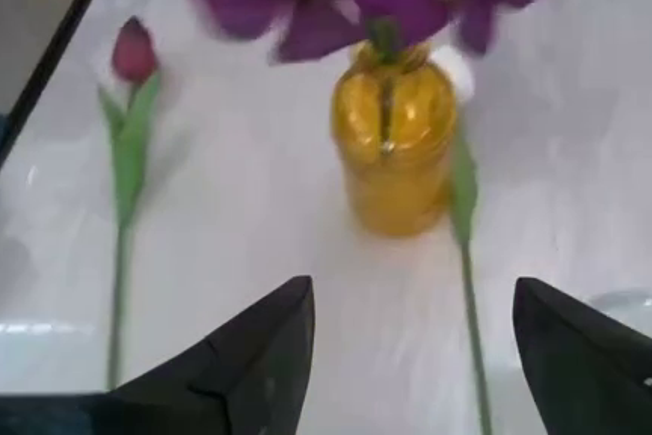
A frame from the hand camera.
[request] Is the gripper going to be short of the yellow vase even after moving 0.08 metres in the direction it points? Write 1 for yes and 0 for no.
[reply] 1
